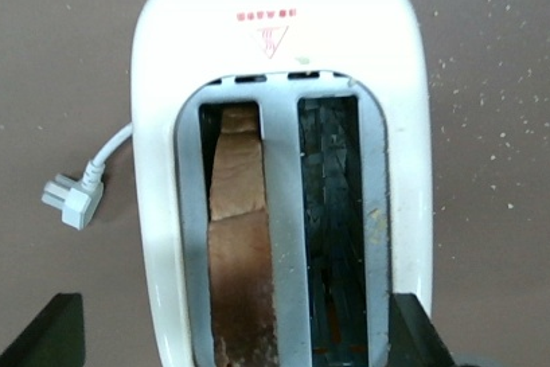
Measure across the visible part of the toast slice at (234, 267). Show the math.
Real size: about 1.9 cm
Opposite edges: (208, 269), (272, 266)
Size in the image = sqrt((272 - 208)^2 + (269 - 266)^2) = 64 px
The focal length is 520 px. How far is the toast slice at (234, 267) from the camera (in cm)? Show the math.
Depth = focal length * real size / size in the image = 520 * 1.9 / 64 = 15.4 cm
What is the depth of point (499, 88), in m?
0.374
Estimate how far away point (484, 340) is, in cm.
40.1
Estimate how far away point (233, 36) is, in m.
0.211
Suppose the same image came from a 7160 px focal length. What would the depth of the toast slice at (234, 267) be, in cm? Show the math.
Depth = focal length * real size / size in the image = 7160 * 1.9 / 64 = 212.6 cm
